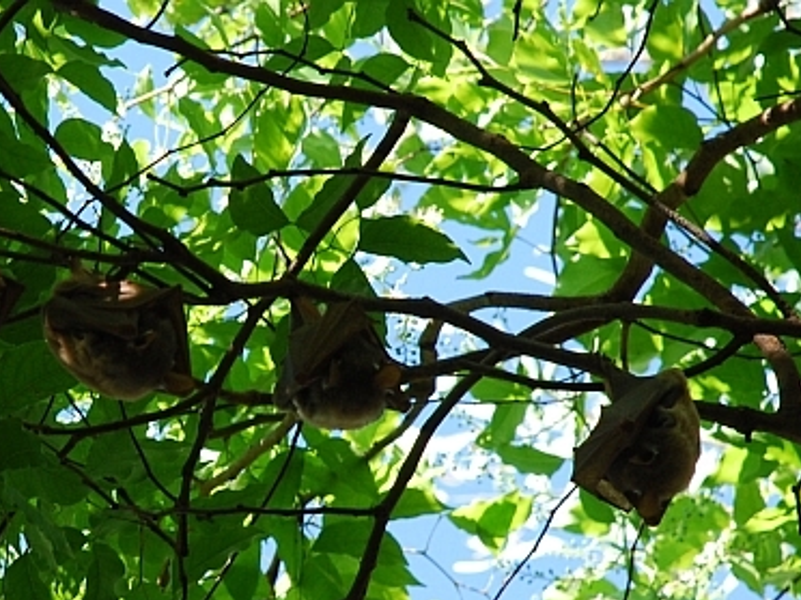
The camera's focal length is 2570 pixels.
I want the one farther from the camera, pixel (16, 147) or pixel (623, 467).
pixel (16, 147)
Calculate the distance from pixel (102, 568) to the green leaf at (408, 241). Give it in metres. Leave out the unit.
0.49
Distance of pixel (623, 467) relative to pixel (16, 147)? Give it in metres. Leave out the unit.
1.04
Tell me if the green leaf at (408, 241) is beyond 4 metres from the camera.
No.
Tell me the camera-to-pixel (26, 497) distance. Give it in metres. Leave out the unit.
2.62
